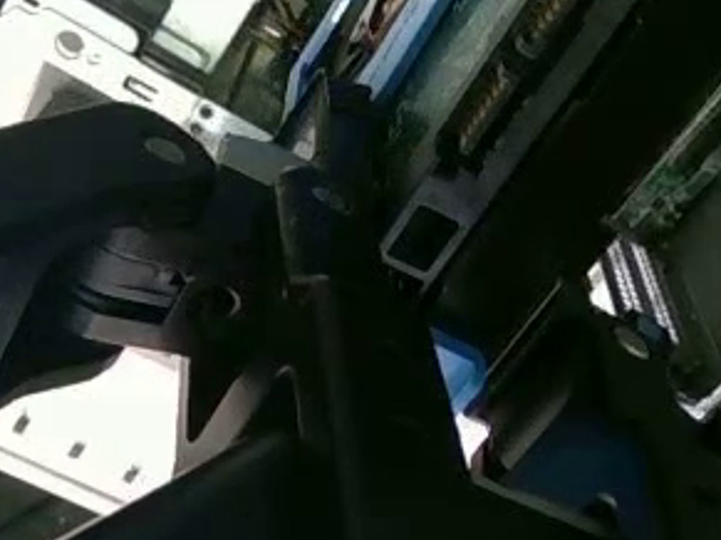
Operator: How much farther from the camera is the surface at (x=167, y=434) than the surface at (x=623, y=149)? Give it in inches.
Robot: It's 21.1 inches farther away.
Operator: depth from camera for the surface at (x=714, y=8)
Give it in inches.
Robot: That's 4.4 inches.
Operator: From this vantage point, how far off is the surface at (x=519, y=73)? Give it in inches.
Robot: That's 4.6 inches.
Operator: How far does the camera sit from the surface at (x=182, y=18)? Give it in inches.
Robot: About 12.9 inches from the camera.
Operator: Which one's further back, the surface at (x=3, y=271) or the surface at (x=588, y=328)?
Robot: The surface at (x=588, y=328) is further.
Operator: Please compute the straight-line distance between the surface at (x=588, y=328) and the surface at (x=167, y=434). Give it in inches.
Robot: Best guess: 22.3 inches.
Operator: I need the actual distance from the surface at (x=519, y=73) to the surface at (x=3, y=271), not the on-screen one. Give it in inches.
Robot: Around 2.5 inches, point to point.
